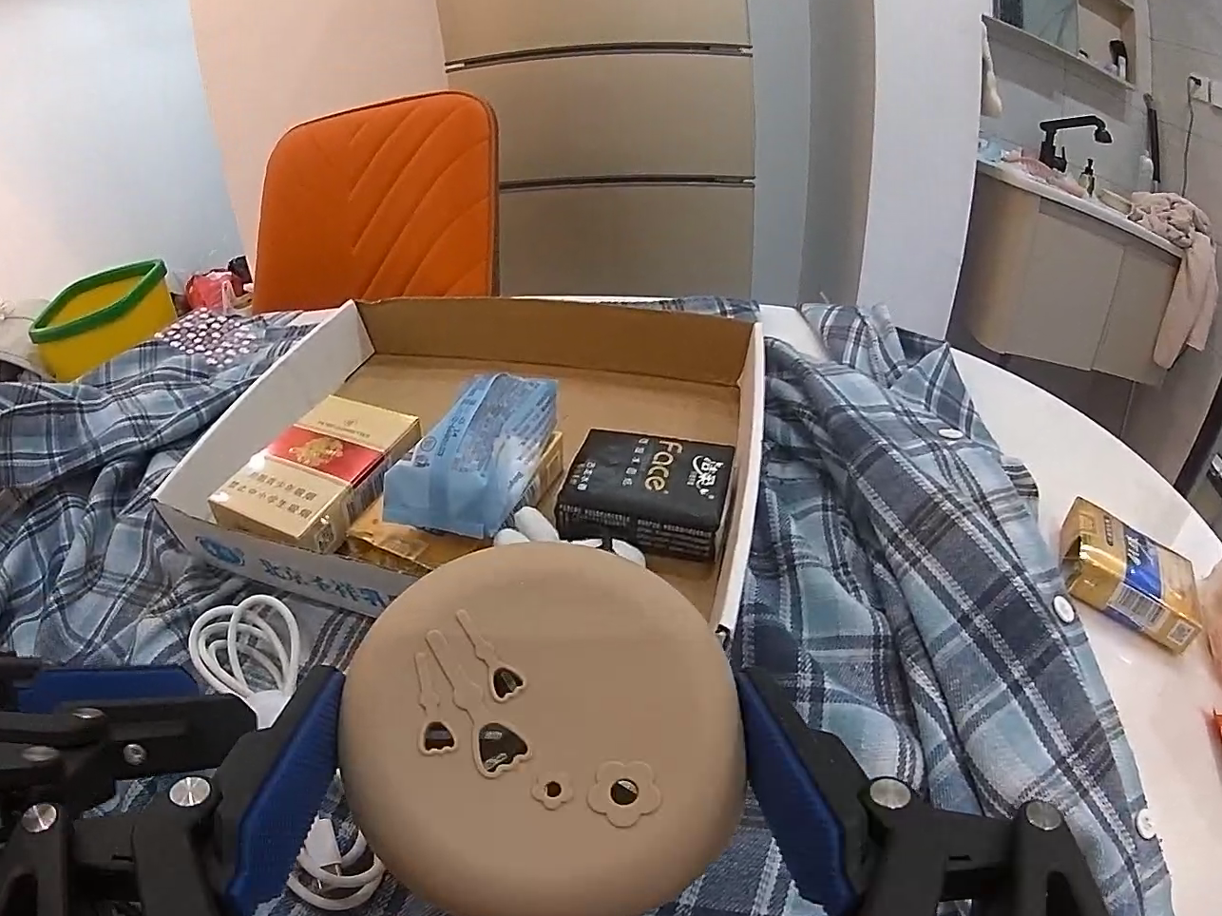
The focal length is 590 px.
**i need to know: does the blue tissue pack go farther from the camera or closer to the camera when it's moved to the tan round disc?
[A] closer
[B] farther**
[A]

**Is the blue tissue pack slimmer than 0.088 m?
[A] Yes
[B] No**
[A]

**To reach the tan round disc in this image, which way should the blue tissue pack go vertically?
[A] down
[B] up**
[A]

